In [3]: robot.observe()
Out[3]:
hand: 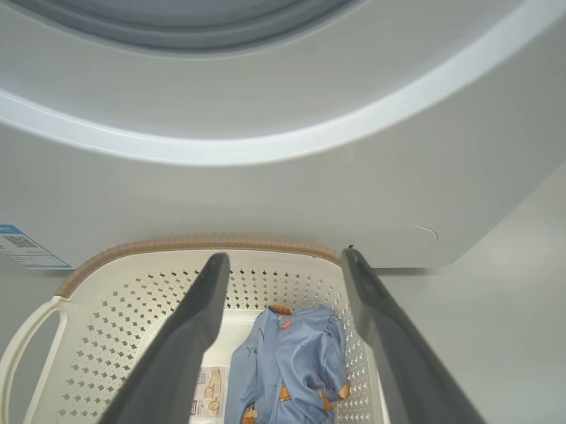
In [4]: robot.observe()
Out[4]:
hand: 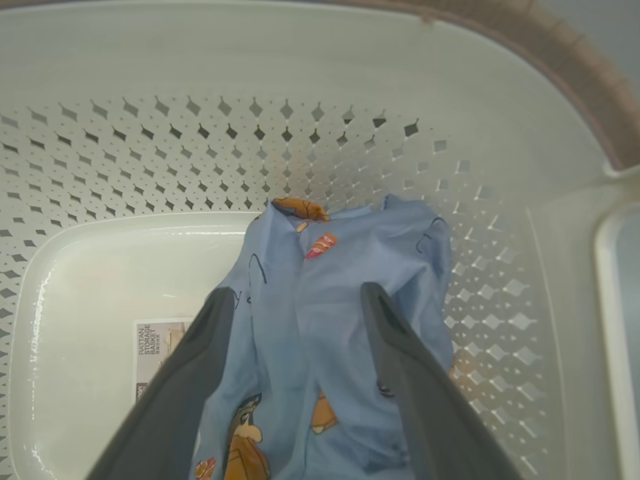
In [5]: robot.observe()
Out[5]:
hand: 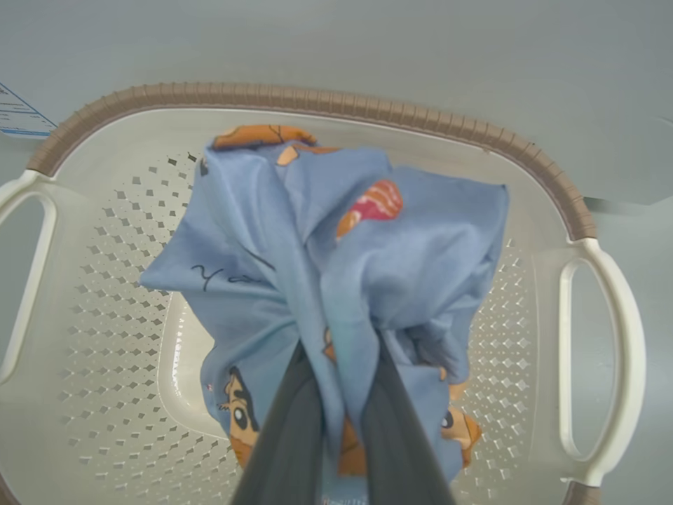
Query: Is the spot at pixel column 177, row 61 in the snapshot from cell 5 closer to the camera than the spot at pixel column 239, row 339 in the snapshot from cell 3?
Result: Yep
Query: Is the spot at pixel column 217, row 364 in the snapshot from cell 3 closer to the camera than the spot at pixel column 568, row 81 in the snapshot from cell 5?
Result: Nope
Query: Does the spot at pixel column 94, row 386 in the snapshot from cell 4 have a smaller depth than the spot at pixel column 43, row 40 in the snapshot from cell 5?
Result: Yep
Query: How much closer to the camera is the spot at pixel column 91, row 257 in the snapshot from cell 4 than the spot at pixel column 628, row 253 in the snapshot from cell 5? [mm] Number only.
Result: 216
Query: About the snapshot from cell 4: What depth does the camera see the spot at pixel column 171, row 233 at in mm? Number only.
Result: 196
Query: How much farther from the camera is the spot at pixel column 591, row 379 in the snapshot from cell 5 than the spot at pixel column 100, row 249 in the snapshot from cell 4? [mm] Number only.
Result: 170
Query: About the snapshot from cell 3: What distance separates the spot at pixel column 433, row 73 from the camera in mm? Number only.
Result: 191
